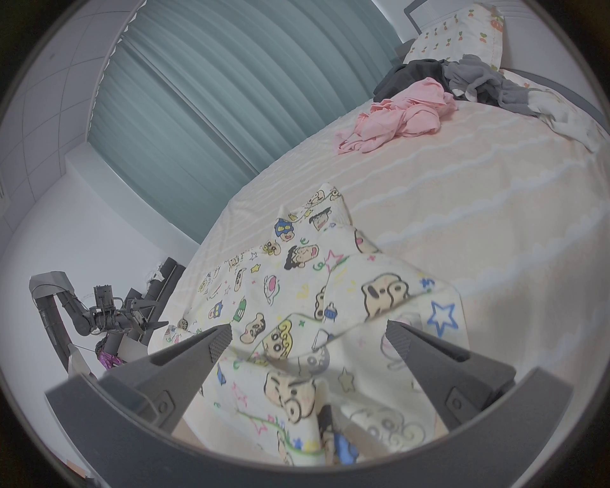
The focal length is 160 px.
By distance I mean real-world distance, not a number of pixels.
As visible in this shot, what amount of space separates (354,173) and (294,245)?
197 mm

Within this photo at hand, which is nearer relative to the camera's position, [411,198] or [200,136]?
[411,198]

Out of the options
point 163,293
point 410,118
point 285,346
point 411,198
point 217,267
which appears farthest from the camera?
point 163,293

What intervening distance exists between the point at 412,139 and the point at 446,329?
344mm

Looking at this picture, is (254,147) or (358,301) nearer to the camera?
(358,301)

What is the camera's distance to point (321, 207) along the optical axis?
0.973 feet

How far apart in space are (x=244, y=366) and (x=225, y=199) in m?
1.94

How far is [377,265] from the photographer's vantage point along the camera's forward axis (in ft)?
0.47

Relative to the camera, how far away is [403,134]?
28.4 centimetres

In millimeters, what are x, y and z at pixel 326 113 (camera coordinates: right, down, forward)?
(178, -1044, 1098)

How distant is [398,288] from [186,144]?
197.5cm

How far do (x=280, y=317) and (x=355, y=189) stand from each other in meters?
0.24

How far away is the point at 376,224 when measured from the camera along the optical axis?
0.20 meters

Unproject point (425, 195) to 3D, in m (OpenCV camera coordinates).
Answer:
(0.154, -0.062, 0.174)

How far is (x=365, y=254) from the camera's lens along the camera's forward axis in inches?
6.33

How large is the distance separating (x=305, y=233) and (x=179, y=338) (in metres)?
0.40

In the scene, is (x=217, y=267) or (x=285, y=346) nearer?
(x=285, y=346)

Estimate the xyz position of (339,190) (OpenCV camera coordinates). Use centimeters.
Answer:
(6.9, -10.6, 31.5)

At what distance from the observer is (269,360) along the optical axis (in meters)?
0.15

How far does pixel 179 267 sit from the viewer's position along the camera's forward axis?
1.99 metres

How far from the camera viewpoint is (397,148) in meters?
0.28

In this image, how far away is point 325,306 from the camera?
0.520 feet

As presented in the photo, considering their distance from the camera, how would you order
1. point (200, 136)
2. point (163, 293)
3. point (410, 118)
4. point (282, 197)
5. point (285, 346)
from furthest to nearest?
1. point (163, 293)
2. point (200, 136)
3. point (282, 197)
4. point (410, 118)
5. point (285, 346)
